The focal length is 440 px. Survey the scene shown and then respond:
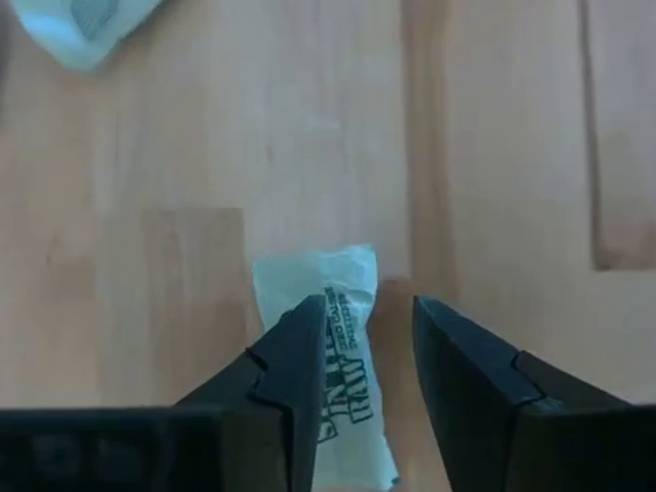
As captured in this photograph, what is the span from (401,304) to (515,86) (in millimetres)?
61

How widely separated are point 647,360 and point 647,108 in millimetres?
60

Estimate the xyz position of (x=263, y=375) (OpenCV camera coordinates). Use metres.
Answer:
(-0.010, 0.019, 0.067)

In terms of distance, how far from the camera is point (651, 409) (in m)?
0.035

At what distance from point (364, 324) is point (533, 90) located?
0.071 meters

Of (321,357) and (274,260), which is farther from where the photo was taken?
(274,260)

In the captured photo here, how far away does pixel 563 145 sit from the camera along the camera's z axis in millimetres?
107

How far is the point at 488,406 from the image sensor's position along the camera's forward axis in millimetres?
64

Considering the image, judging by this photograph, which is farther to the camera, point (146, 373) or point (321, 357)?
point (146, 373)

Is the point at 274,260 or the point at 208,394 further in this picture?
the point at 274,260

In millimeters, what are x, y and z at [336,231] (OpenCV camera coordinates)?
(2, -4, 114)

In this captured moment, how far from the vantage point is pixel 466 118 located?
11.0cm

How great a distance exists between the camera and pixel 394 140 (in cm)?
11.3

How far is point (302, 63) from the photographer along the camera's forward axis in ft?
0.383

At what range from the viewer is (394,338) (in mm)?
111

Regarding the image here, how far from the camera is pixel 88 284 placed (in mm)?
124

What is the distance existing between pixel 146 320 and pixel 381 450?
0.070m

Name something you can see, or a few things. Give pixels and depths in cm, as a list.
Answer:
- counter (518, 152): 10.8 cm
